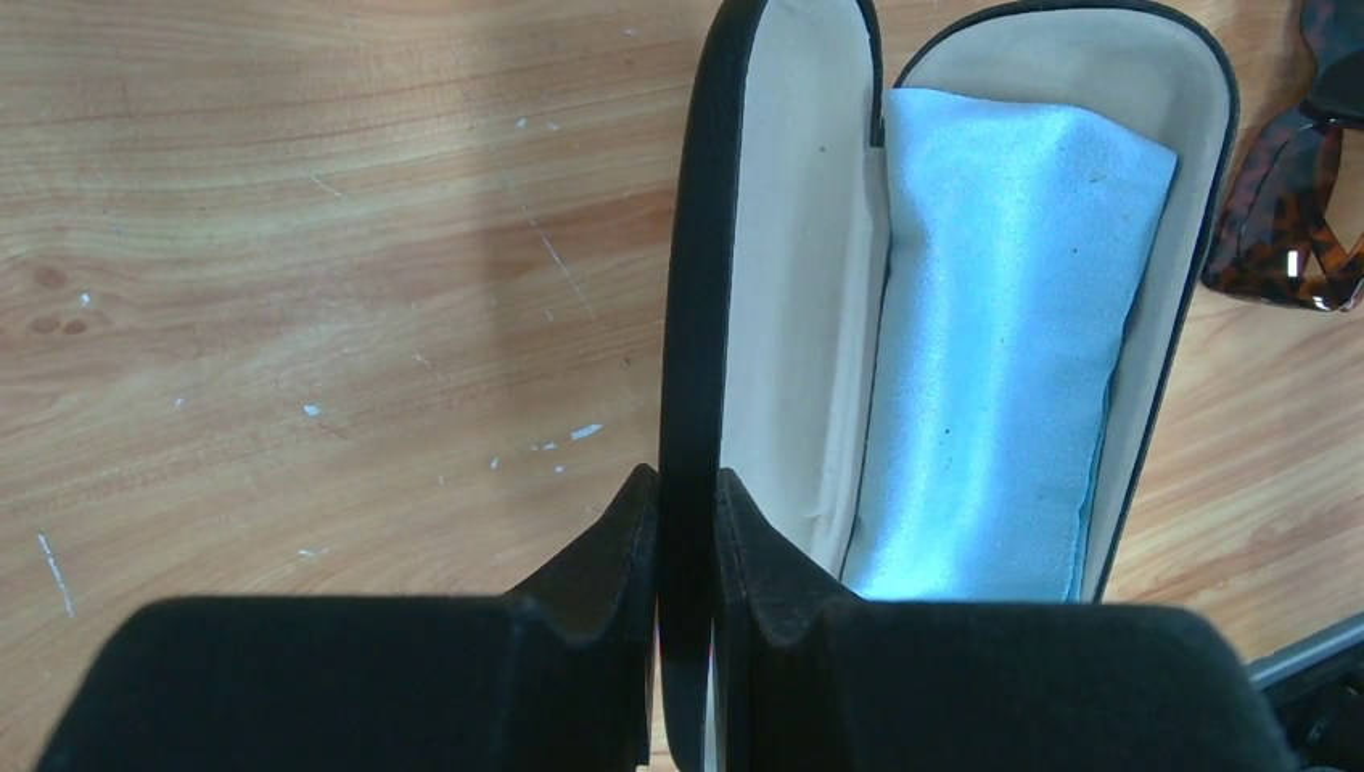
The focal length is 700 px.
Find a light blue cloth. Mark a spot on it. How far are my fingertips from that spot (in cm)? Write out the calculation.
Where the fingertips would meet: pixel (691, 479), depth ≈ 14.9 cm
Light blue cloth: pixel (1030, 185), depth ≈ 13.0 cm
Forward = object depth − fingertip depth = 13.0 − 14.9 = -1.9 cm
Right of the fingertips ≈ 6.4 cm
Down from the fingertips ≈ -5.8 cm
Distance = √(forward² + right² + down²) = √((-1.9)² + 6.4² + (-5.8)²) = 8.8 cm
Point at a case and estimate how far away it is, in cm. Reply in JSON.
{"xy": [784, 221], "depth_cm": 14.1}
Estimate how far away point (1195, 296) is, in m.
0.258
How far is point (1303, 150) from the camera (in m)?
0.241
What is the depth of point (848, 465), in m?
0.160
